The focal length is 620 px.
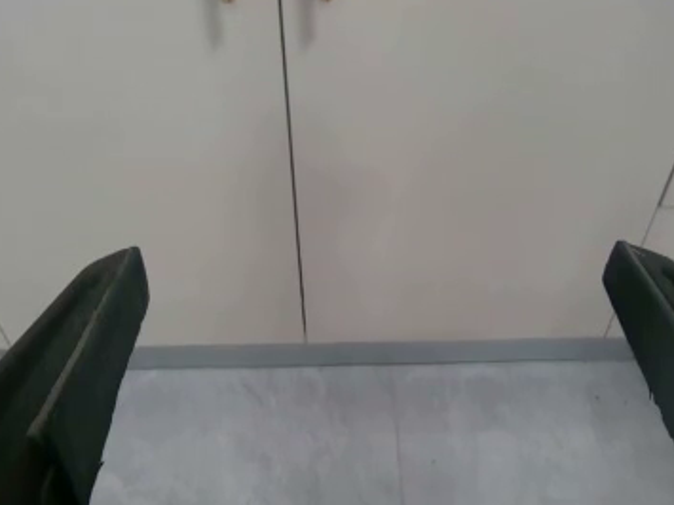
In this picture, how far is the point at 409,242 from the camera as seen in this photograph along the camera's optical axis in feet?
2.44

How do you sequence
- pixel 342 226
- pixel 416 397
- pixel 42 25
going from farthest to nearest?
pixel 416 397 > pixel 342 226 > pixel 42 25

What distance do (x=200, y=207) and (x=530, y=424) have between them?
22.12 inches

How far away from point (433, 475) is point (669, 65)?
1.867ft

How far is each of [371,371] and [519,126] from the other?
1.536 ft

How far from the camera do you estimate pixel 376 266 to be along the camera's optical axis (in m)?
0.77

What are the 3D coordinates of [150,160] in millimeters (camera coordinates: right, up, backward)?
(-196, 97, -653)

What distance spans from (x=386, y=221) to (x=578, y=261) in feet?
0.84

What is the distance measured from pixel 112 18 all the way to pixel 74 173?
18.1 cm

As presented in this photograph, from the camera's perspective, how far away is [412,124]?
63.8cm

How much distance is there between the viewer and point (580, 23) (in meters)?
0.57

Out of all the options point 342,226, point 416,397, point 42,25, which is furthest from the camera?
point 416,397

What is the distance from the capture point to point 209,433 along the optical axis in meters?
0.89

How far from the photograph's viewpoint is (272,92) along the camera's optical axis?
609 millimetres

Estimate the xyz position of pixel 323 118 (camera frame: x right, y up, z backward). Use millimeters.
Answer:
(-13, 134, -629)

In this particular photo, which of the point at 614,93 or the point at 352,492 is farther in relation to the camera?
the point at 352,492

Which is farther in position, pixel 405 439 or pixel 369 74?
pixel 405 439

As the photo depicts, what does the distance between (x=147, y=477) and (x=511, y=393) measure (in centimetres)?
54.6

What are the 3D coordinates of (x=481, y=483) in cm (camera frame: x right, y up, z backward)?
(19.7, -31.4, -81.8)

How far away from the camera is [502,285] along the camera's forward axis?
0.80m

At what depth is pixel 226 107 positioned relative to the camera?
61.8cm

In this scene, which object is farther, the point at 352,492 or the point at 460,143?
the point at 352,492

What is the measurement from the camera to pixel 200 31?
1.862 ft
